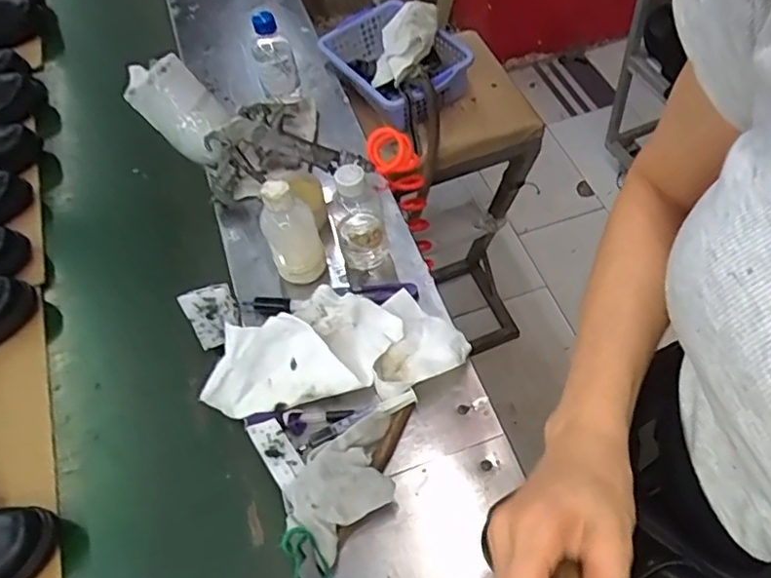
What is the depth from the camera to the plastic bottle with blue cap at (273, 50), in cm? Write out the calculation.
Edge pixels: (260, 9), (286, 103)
Physical size parallel to the image plane: about 14.0 cm
Size in the image = sqrt((286 - 260)^2 + (103 - 9)^2) = 98 px
Focal length: about 580 px
Depth = focal length * physical size / size in the image = 580 * 14.0 / 98 = 82.9 cm
